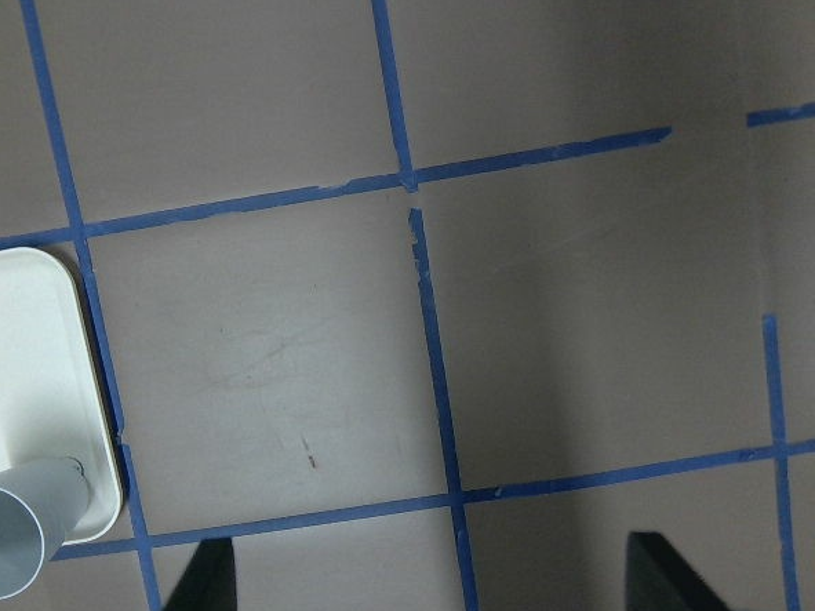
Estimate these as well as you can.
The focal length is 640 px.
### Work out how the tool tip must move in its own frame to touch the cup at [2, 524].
Left by 279 mm, then down by 119 mm, then forward by 275 mm.

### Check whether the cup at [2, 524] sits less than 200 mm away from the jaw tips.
No.

